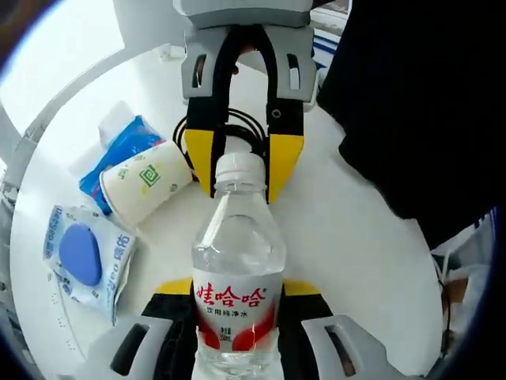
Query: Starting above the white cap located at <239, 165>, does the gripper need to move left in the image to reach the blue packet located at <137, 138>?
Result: Yes
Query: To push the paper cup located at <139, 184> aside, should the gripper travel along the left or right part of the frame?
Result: Left
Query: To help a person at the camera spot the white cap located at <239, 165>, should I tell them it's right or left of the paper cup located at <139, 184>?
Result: Right
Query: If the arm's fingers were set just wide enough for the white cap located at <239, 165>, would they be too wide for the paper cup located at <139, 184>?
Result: No
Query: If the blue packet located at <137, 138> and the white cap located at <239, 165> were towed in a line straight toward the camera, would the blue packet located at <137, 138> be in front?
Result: No
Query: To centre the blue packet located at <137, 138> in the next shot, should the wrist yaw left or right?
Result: Left
